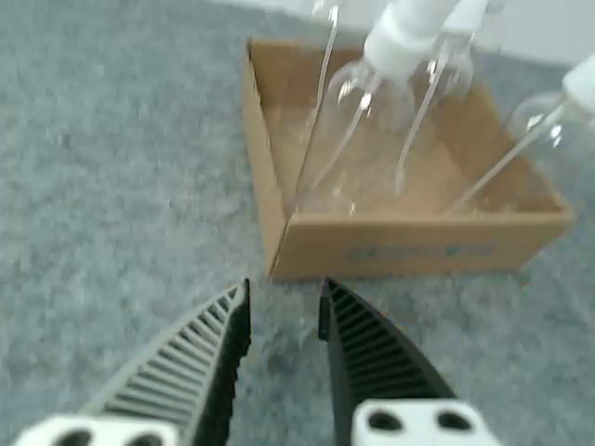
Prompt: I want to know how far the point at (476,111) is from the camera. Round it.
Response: 32 cm

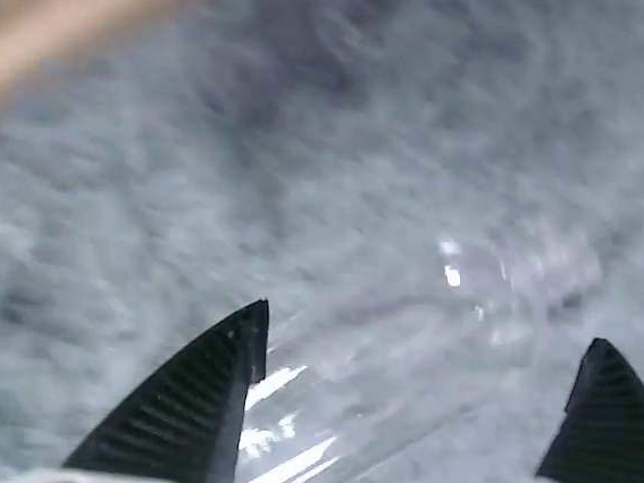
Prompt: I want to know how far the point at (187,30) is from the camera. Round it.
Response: 11 cm

